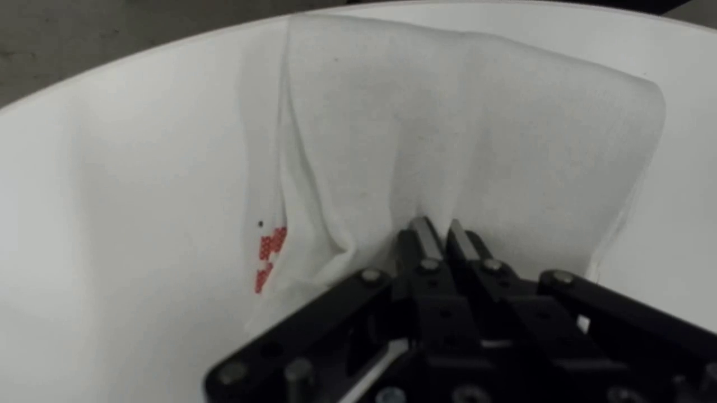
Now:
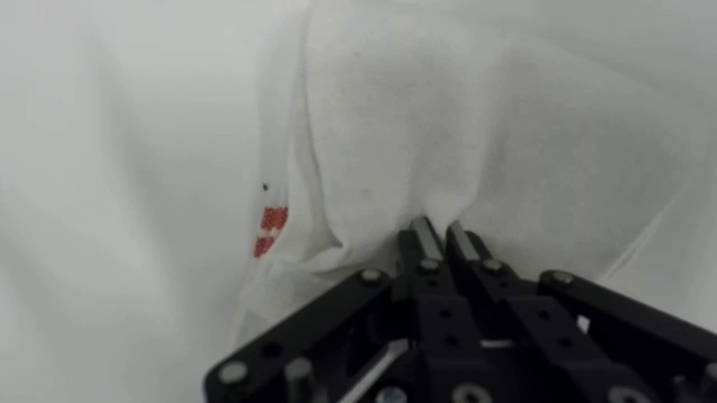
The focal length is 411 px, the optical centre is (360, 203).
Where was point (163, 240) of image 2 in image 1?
out of view
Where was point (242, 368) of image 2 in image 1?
on the gripper
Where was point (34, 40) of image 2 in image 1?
out of view
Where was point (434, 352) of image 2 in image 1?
on the gripper
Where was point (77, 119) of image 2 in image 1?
out of view
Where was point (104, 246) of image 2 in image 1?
out of view
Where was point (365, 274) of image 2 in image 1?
on the gripper
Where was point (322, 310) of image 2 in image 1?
on the gripper
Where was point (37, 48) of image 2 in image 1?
out of view
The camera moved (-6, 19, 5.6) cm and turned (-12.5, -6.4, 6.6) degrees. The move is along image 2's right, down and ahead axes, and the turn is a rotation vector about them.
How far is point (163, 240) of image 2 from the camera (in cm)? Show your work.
Same point in image 1: out of view, so can't triangulate
Depth ≈ 18.6 cm
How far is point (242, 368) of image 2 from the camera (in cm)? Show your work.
Same point in image 1: it moves with the camera, so can't triangulate
Depth ≈ 8.7 cm
